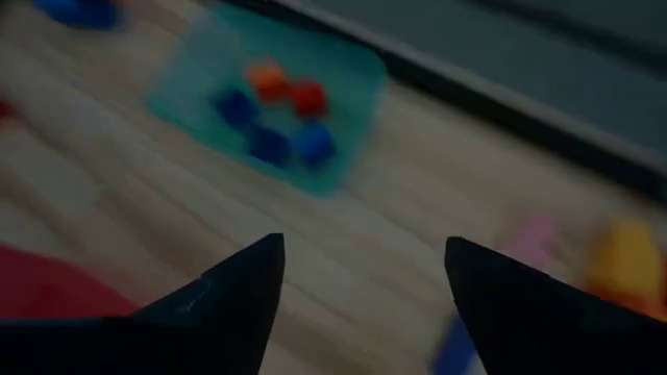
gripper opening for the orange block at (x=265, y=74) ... 0.032 m
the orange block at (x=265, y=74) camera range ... 0.327 m
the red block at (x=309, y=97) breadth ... 0.032 m
